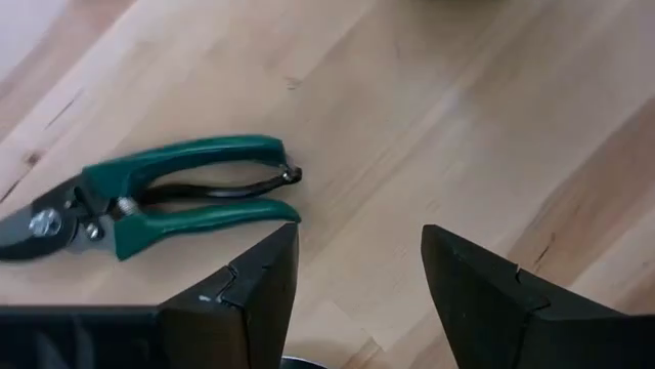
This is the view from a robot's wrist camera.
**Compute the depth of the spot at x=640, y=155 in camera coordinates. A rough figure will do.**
18 centimeters

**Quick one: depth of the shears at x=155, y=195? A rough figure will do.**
17 centimeters

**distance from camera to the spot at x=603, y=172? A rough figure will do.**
18 centimeters

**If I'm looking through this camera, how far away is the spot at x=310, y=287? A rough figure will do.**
18 centimeters

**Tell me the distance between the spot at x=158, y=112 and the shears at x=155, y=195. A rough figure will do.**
4 centimeters

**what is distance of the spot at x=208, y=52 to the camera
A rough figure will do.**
17 centimeters

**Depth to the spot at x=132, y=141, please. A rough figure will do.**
17 centimeters

